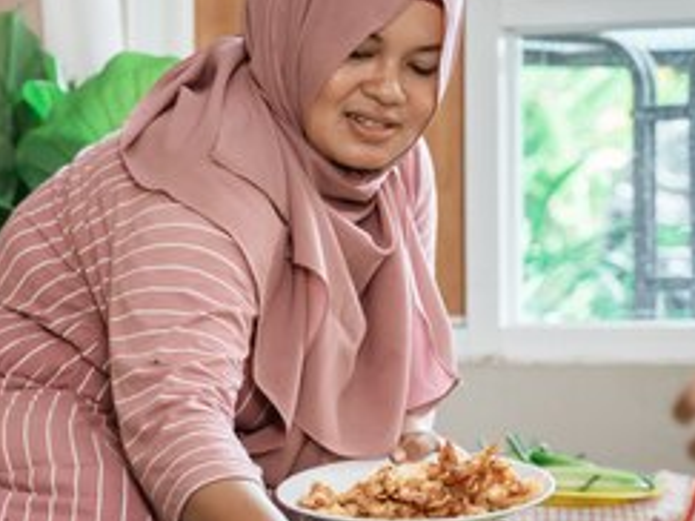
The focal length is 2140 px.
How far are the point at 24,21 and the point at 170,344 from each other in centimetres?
185

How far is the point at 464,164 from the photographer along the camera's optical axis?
4464 mm

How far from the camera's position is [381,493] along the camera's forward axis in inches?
101

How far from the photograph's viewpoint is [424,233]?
310cm

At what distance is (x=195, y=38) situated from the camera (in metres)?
4.63

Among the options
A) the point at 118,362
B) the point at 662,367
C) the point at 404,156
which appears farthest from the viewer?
the point at 662,367

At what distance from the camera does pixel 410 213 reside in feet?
10.0

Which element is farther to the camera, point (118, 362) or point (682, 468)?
point (682, 468)

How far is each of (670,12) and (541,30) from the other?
10.4 inches

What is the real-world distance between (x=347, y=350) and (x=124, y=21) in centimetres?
194

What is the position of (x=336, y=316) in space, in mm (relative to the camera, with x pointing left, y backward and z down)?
(15, -2802, 73)

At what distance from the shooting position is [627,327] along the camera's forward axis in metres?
4.37

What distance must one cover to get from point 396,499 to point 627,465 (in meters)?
1.74

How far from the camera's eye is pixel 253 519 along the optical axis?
2257mm

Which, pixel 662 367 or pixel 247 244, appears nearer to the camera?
pixel 247 244

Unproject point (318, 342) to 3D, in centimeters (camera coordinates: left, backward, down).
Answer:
(4, -277, 11)

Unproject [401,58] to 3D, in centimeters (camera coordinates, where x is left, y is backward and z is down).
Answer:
(-7, -283, -26)

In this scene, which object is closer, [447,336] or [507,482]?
[507,482]

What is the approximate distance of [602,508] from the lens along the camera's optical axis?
3.52 m

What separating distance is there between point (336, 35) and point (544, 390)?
1.67m

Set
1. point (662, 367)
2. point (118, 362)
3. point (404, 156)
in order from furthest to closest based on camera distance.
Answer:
point (662, 367)
point (404, 156)
point (118, 362)

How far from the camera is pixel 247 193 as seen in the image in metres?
2.70

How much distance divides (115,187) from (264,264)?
0.22 meters
